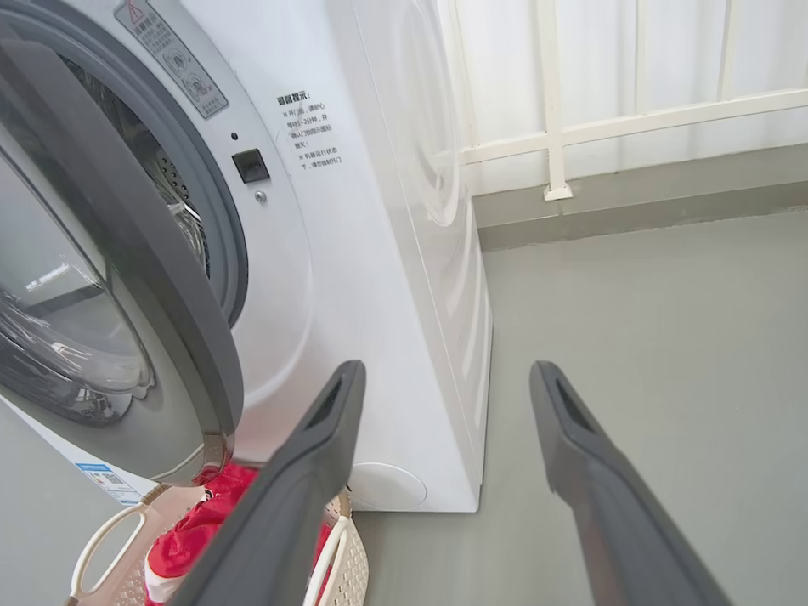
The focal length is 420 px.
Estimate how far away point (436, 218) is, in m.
0.455
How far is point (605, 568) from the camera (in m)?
0.065
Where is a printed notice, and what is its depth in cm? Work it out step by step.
Position in the image: (312, 138)
Opposite edges: (287, 136), (332, 124)
Span in pixels = √((332 − 287)² + (136 − 124)²) = 47 px
Physical span ≈ 3.3 cm
Distance = focal length × physical span / span in pixels = 420 × 3.3 / 47 = 29.5 cm
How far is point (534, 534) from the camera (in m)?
0.540
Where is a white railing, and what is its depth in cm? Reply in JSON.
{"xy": [772, 99], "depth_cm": 101.7}
